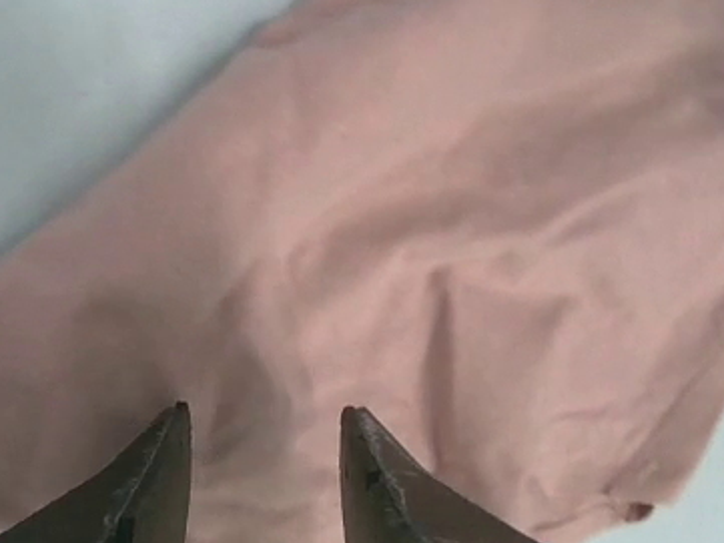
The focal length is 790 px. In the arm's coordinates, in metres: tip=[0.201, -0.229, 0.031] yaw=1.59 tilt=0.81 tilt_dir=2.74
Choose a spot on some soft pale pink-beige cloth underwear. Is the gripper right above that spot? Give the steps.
Soft pale pink-beige cloth underwear: pixel (498, 199)
Where the gripper would land: (227, 405)
Gap right in the image ~ 0.069 m
Gap up in the image ~ 0.043 m
Image right, in the arm's axes = (cos(yaw), sin(yaw)) = (cos(1.59), sin(1.59)) = (-0.019, 1.000)
Image up, in the arm's axes = (-sin(yaw), cos(yaw)) = (-1.000, -0.019)
Move = gap right * image right + gap up * image up = 0.069 * (-0.019, 1.000) + 0.043 * (-1.000, -0.019) = (-0.044, 0.068) m
New position = tip + move = (0.201, -0.229) + (-0.044, 0.068) = (0.157, -0.161) m
Length of the move = sqrt((-0.044)**2 + 0.068**2) = 0.081 m
Lined up (within 0.02 m)? 0.081 >= 0.02, so no
